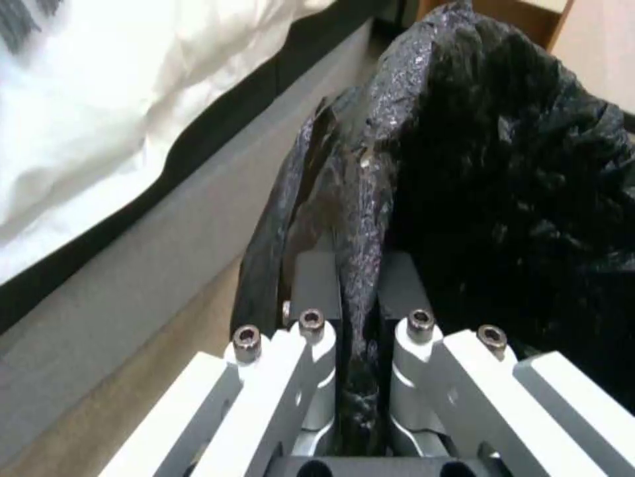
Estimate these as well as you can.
(1) Does the camera see the spot at (589, 255) from a shorter distance than the spot at (452, 377)? Answer yes or no.
Solution: No.
(2) What is the distance between the camera and the spot at (363, 163) in centimeters?
Solution: 10.8 cm.
(3) Need the closer of the spot at (118, 97) and the spot at (604, 296) to the camera.
Solution: The spot at (604, 296).
(4) Could you check which is nearer to the camera, the spot at (481, 417) or the spot at (28, 122)?
Solution: The spot at (481, 417).
